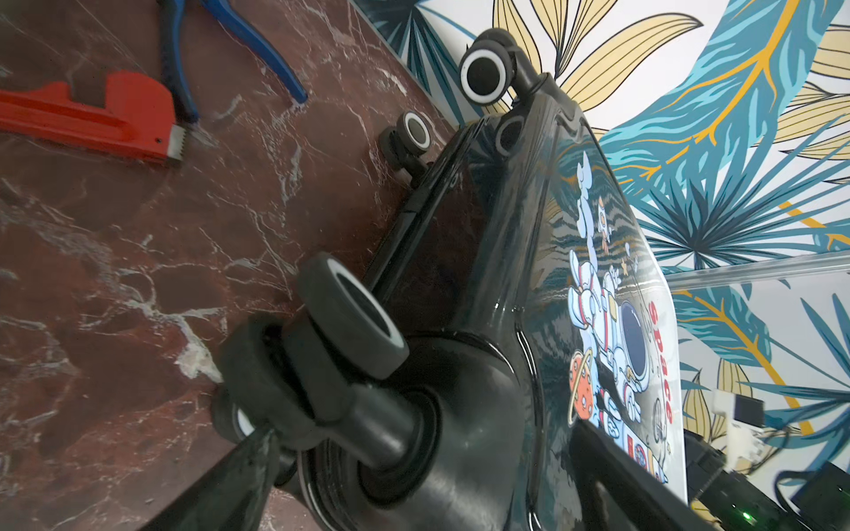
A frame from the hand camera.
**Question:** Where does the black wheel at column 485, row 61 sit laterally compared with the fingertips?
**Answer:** 0.060 m right

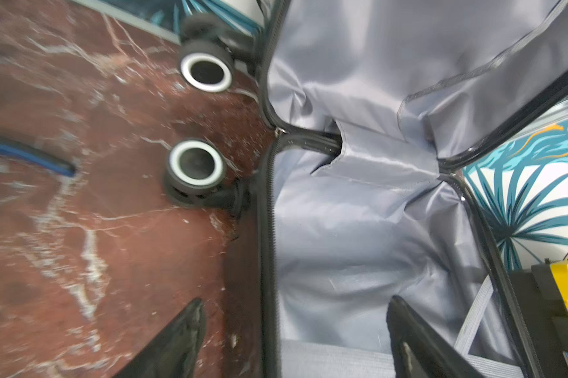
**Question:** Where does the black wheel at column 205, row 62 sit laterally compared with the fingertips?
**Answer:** 0.087 m left

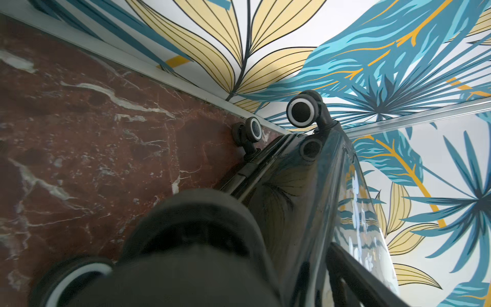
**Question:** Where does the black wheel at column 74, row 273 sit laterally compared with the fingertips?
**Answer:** 0.143 m left

